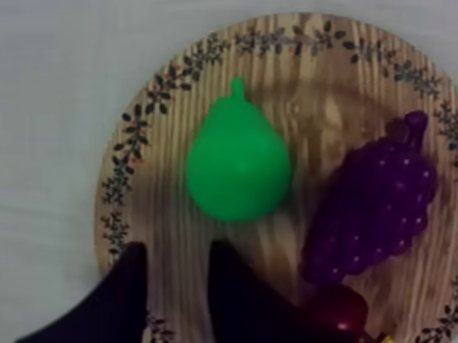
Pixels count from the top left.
1. The grapes doesn't move. Which way, right or left, does the pear need to travel in the image to reach it?
right
2. I need to know whether the pear is narrow enough for fingers that open to 12 centimetres. Is it? Write 1 for yes and 0 for no.
1
